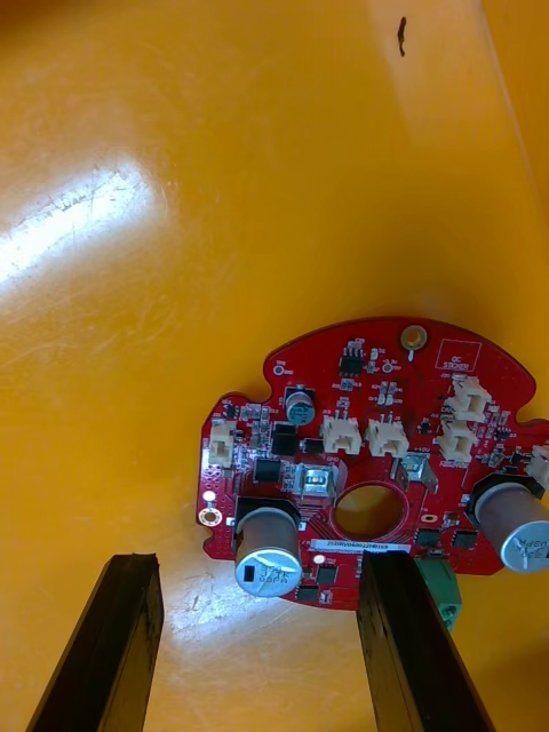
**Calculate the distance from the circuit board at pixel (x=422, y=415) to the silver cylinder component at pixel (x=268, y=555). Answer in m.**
0.049 meters

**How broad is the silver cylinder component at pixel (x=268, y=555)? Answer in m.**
0.014 meters

